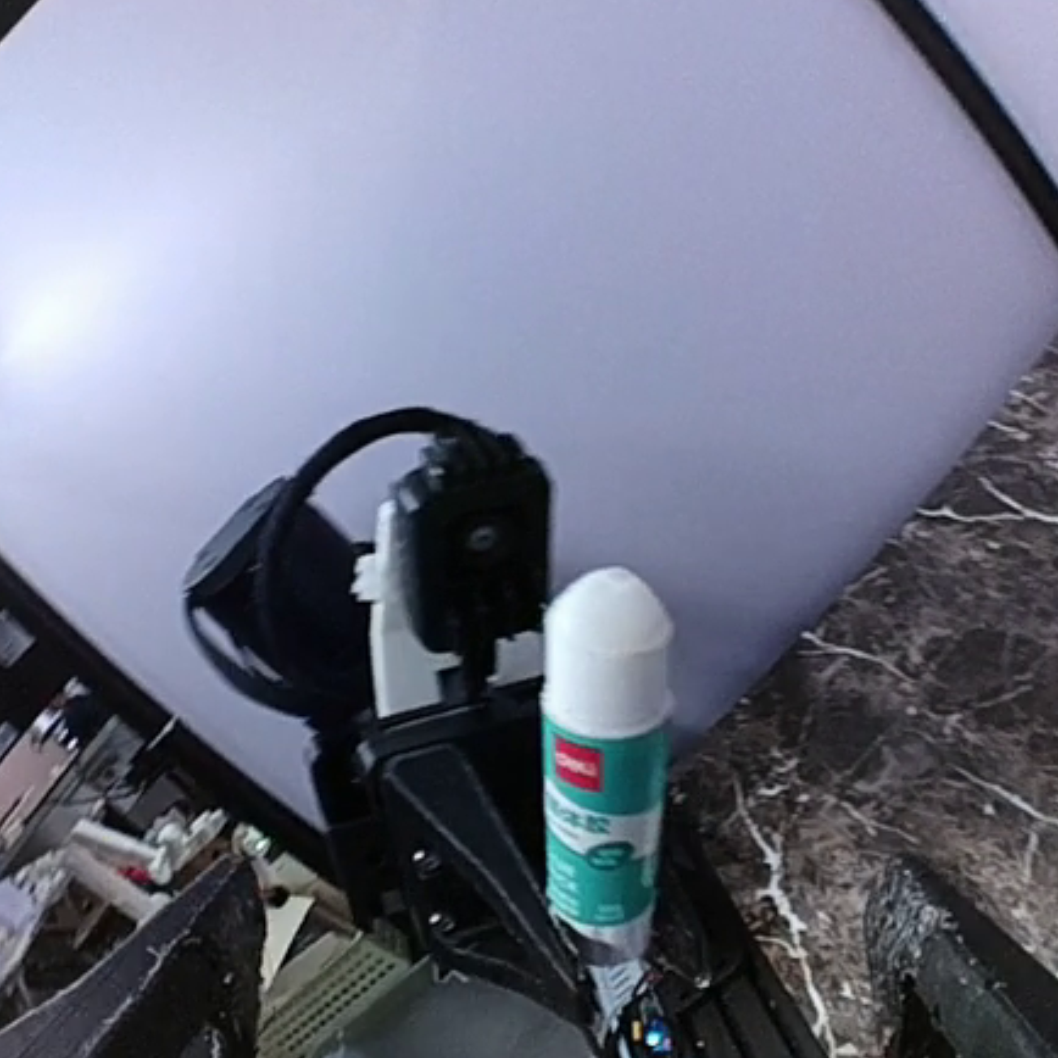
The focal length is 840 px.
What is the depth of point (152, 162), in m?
0.63
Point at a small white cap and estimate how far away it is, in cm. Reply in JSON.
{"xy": [610, 625], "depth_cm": 14.2}
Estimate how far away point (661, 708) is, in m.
0.15
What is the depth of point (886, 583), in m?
0.70
